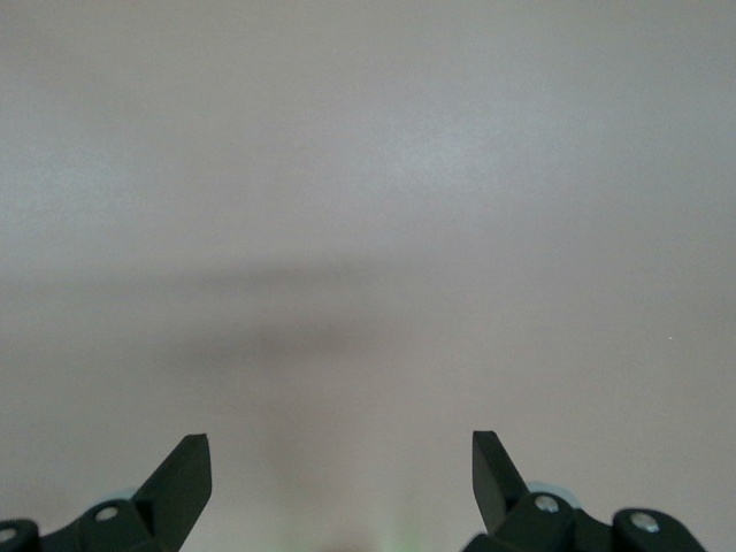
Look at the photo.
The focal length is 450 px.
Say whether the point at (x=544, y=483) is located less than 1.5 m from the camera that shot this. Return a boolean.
true

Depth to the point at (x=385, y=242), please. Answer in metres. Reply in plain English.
The estimated depth of the point at (x=385, y=242) from the camera is 0.61 m.

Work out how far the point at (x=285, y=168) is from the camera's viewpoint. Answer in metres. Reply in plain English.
In camera coordinates, the point at (x=285, y=168) has a depth of 0.59 m.

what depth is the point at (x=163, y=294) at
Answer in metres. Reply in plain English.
From the viewpoint of this photo, the point at (x=163, y=294) is 0.63 m away.

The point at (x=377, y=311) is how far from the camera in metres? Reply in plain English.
The camera is separated from the point at (x=377, y=311) by 0.62 m.

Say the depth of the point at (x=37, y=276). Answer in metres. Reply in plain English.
In this image, the depth of the point at (x=37, y=276) is roughly 0.63 m.

